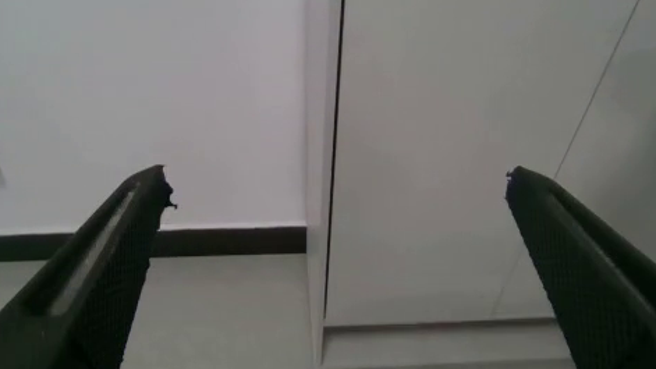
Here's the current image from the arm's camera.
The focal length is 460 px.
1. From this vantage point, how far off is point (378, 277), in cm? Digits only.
64.4
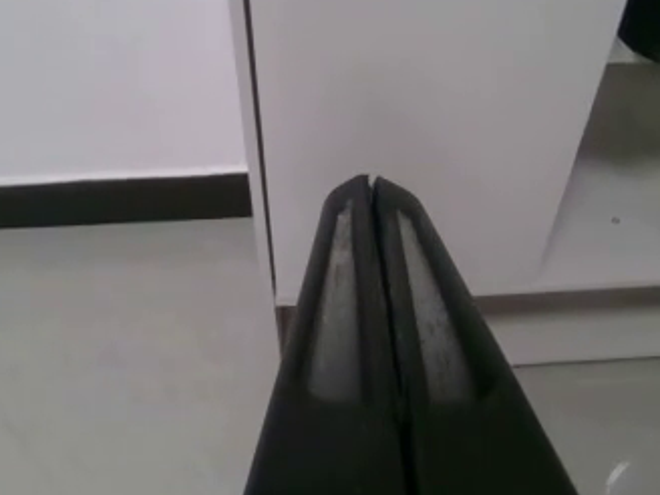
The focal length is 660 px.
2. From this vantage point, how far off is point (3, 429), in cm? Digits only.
73.5
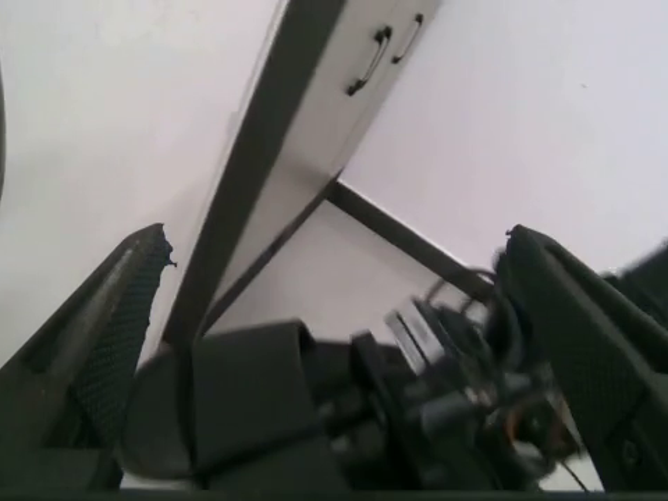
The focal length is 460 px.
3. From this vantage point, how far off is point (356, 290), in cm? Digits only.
141.5
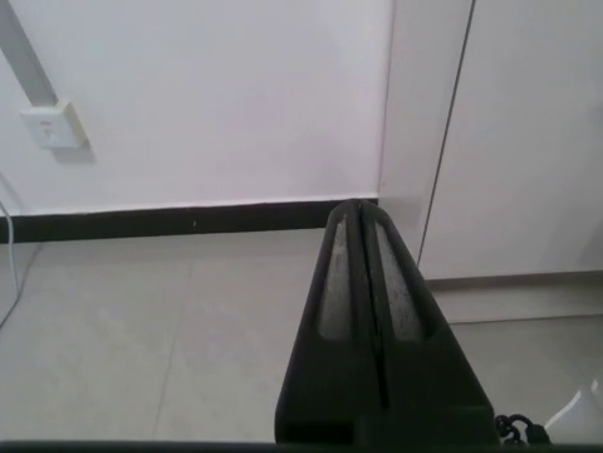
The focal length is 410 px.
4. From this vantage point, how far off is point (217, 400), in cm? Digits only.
69.1
